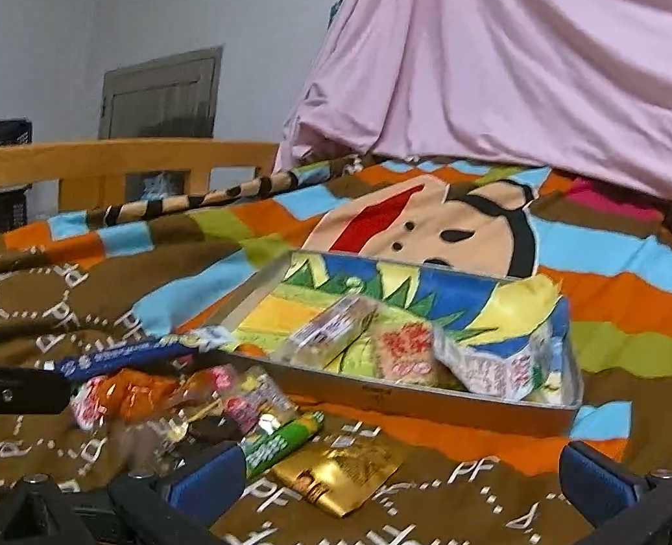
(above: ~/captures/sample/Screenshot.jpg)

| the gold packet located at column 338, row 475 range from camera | 27.7 cm |
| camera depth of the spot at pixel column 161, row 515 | 7.1 cm |
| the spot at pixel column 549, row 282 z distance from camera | 53.8 cm |
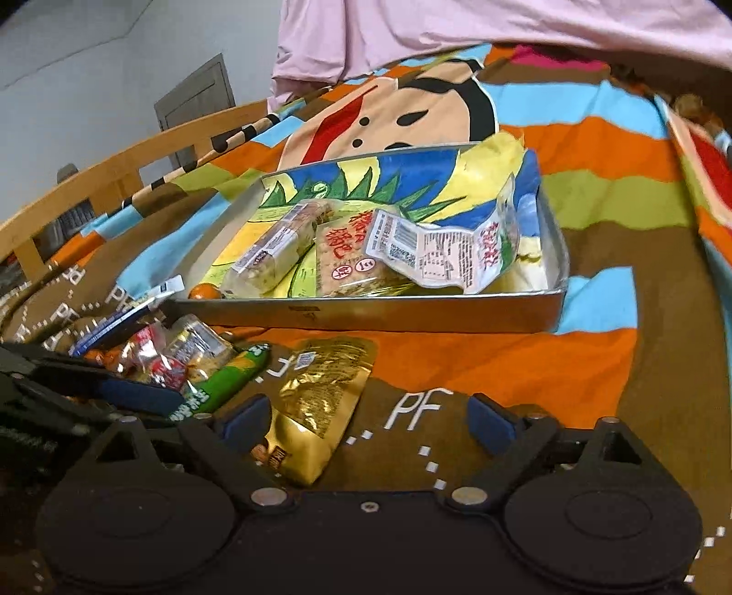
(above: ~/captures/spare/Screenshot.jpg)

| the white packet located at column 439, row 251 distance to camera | 24.5 cm |
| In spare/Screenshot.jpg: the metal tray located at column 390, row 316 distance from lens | 21.1 cm |
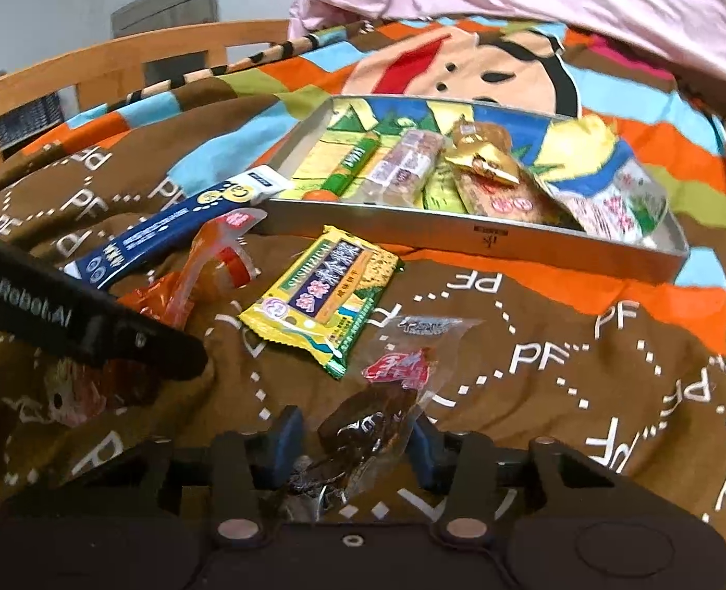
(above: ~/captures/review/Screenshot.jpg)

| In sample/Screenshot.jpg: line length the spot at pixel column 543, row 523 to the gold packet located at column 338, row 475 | 12.5 cm |
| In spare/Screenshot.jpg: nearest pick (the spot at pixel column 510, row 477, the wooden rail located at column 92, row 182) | The spot at pixel column 510, row 477 |
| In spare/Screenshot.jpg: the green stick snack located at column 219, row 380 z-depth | 20.8 cm |
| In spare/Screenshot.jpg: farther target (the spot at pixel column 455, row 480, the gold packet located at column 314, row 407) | The gold packet located at column 314, row 407 |
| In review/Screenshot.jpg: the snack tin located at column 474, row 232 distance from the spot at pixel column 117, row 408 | 22.9 cm |
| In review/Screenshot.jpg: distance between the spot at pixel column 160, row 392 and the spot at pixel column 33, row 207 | 21.3 cm |
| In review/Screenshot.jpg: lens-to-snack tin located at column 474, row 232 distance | 25.2 cm |
